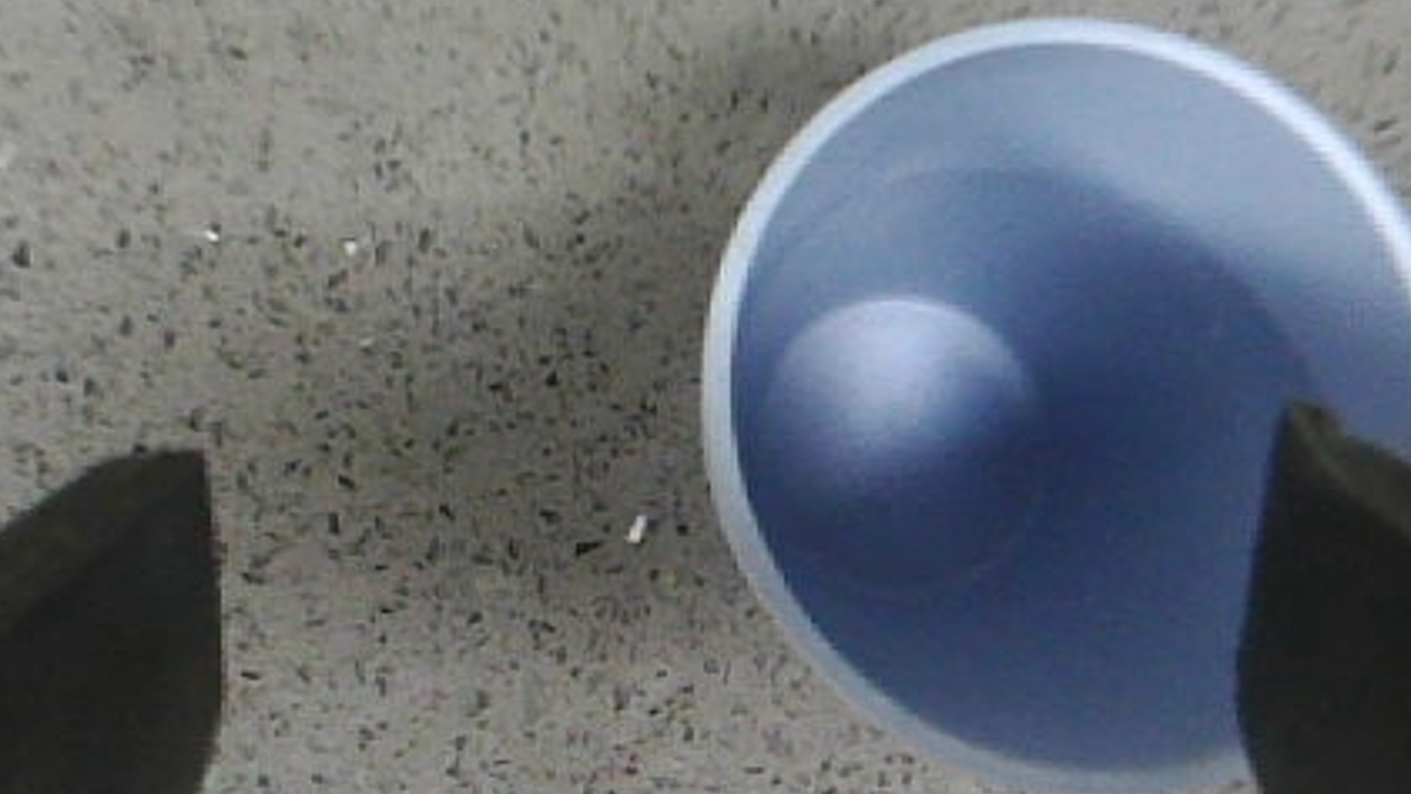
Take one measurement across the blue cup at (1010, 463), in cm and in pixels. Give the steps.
True span ~ 7.9 cm
Opposite edges: (839, 689), (1291, 94)
Apparent span = sqrt((1291 - 839)**2 + (689 - 94)**2) = 747 px
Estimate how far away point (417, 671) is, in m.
0.254
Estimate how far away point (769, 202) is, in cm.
16.8
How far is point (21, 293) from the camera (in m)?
0.262
